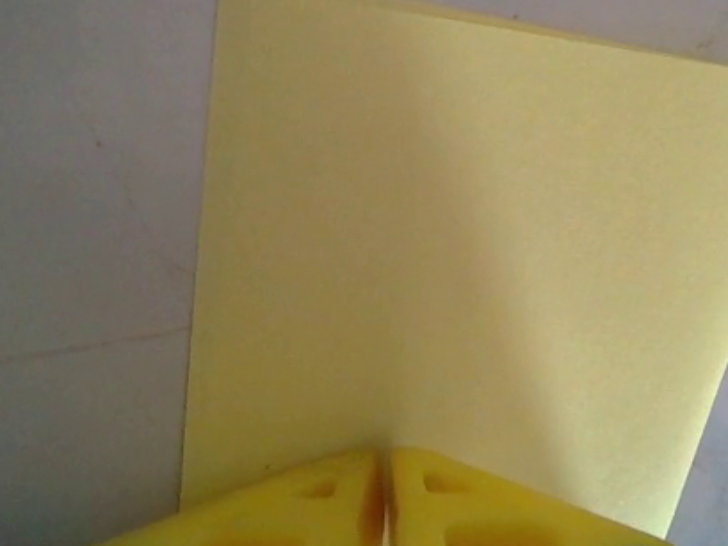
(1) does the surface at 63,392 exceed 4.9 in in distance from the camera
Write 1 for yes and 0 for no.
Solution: 0
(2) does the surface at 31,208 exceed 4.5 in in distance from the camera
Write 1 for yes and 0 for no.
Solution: 0
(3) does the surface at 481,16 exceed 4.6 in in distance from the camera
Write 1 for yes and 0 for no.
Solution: 0
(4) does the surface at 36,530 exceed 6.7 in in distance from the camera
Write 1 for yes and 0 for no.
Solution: 0
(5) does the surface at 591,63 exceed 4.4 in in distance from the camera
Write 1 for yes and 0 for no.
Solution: 0
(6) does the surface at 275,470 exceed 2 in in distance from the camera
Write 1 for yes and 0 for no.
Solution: 1
